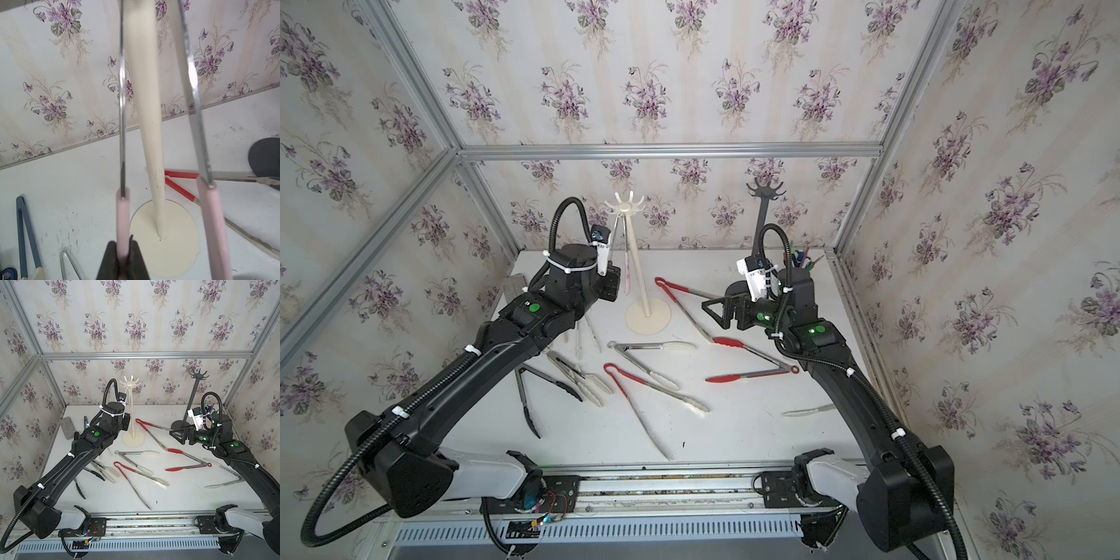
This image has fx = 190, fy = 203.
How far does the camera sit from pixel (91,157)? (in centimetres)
51.7 cm, roughly.
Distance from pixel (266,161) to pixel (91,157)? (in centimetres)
roughly 43.6 cm
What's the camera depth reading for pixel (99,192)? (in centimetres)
Close to 45.1 cm.
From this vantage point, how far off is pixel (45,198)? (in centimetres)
About 45.3 cm from the camera.
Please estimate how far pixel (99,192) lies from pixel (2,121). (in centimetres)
About 29.7 cm apart.
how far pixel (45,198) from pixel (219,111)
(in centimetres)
Around 53.7 cm.
